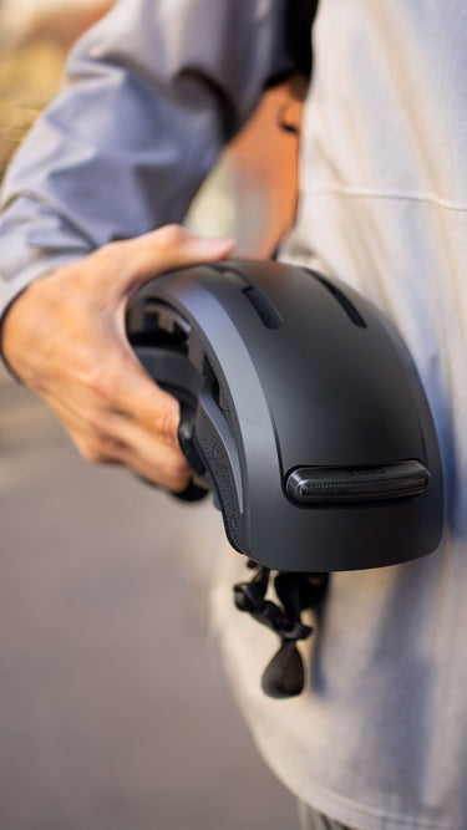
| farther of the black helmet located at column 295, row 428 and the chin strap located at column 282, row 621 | chin strap |
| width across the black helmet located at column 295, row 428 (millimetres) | 195 |
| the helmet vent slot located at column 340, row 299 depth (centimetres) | 63 |
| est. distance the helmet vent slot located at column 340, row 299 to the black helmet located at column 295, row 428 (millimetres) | 120 |
